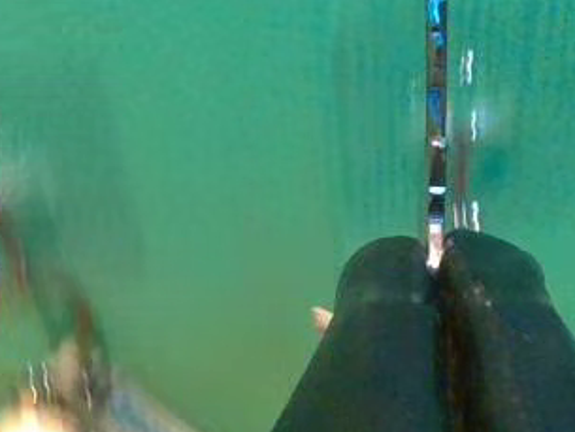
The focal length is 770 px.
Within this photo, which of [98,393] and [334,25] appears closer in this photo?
[334,25]

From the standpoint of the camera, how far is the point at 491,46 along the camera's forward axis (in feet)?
0.509

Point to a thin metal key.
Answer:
(432, 74)

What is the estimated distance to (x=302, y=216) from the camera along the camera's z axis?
17.9 centimetres

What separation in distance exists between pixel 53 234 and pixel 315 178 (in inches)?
2.38

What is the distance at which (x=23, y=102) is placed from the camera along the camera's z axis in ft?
0.530

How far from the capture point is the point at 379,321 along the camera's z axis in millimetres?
74

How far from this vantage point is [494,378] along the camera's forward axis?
66mm

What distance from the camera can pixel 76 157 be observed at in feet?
0.554

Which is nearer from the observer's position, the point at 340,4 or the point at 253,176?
the point at 340,4

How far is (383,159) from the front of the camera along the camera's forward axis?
6.70 inches

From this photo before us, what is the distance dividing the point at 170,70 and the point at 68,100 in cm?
2.2

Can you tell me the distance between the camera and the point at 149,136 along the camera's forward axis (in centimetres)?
16.7

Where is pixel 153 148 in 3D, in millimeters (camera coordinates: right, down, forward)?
(-28, -14, 168)

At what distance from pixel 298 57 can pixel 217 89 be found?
0.018 metres

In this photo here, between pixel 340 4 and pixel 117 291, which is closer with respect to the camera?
pixel 340 4

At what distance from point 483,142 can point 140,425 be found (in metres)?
0.114

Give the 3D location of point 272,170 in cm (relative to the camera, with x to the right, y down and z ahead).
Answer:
(-0.3, -1.0, 17.2)
